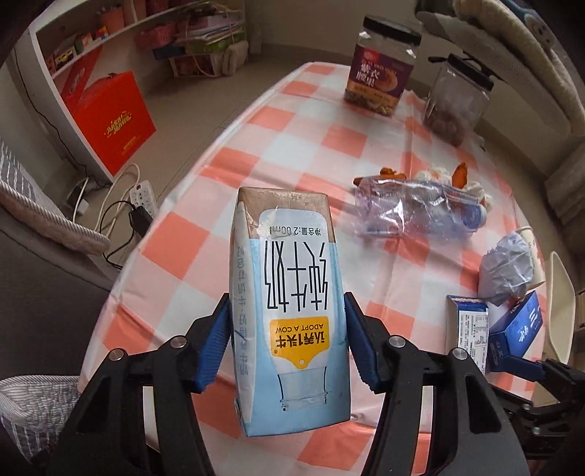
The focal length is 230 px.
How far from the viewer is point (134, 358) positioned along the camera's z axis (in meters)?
0.064

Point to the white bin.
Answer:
(559, 303)

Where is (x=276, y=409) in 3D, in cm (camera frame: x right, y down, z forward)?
(-0.5, 6.9, 7.5)

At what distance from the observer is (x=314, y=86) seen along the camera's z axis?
0.347m

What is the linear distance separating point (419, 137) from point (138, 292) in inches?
17.52

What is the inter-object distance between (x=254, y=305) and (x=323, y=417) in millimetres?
60

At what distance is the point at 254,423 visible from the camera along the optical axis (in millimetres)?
71

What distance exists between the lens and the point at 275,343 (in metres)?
0.085

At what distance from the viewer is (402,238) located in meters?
0.223

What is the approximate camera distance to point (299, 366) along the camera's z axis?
0.276ft

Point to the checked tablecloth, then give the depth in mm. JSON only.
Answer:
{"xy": [329, 139], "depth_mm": 282}

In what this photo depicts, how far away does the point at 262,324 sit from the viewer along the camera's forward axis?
8.7 centimetres

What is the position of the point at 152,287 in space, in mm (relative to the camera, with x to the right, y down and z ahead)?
(-134, 45, 192)

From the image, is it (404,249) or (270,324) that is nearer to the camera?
(270,324)

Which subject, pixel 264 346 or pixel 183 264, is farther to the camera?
pixel 183 264

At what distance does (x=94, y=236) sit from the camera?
19.7 centimetres

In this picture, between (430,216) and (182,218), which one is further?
(182,218)

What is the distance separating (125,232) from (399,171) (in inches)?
25.31

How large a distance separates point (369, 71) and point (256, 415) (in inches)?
16.00
